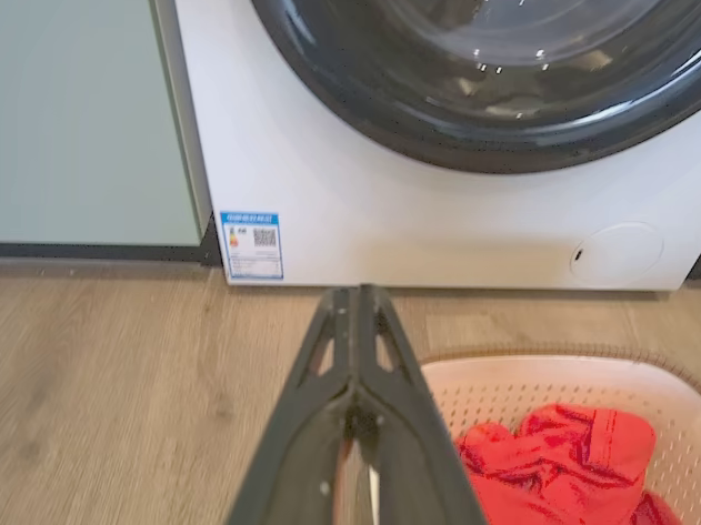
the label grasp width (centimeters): 6.7
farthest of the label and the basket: label
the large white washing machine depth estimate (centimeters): 49.7
